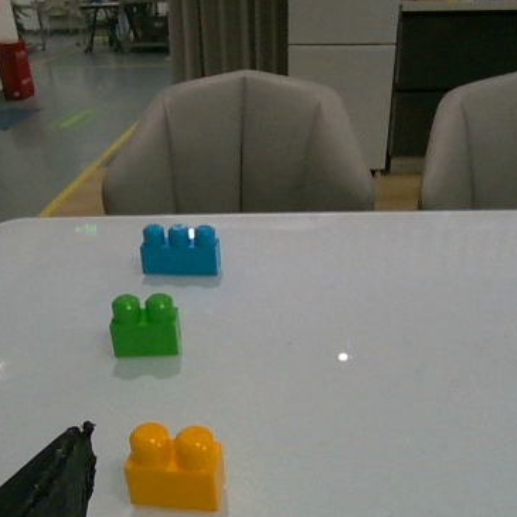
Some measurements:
**Question:** To focus on the blue block located at (174, 254) instead of the yellow block located at (172, 473), should a photographer set the lens farther or nearer?
**Answer:** farther

**Question:** Which would a tape measure from the camera show a bigger reading for, the yellow block located at (172, 473) or the blue block located at (174, 254)?
**Answer:** the blue block

**Question:** If this photo were flipped top-to-bottom, on which side would the green block located at (146, 332) appear, left or right?
**Answer:** left

